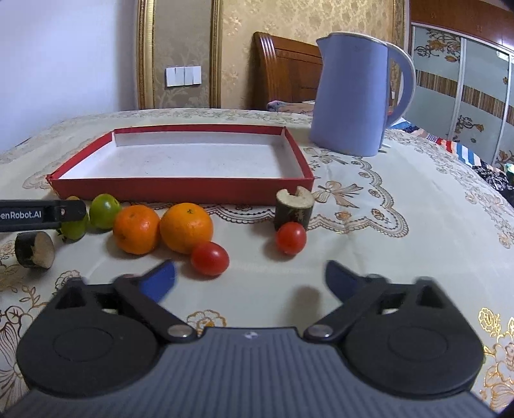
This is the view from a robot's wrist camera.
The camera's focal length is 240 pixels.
<question>I'm wondering whether the red cherry tomato at [291, 235] is less wide than 1 cm.</question>
<answer>no</answer>
<question>Find which of the red box and the lilac kettle lies farther from the camera.</question>
<answer>the lilac kettle</answer>
<question>Measure the lilac kettle at [350, 119] to the red box at [236, 164], straight line.</question>
<answer>22.7 cm</answer>
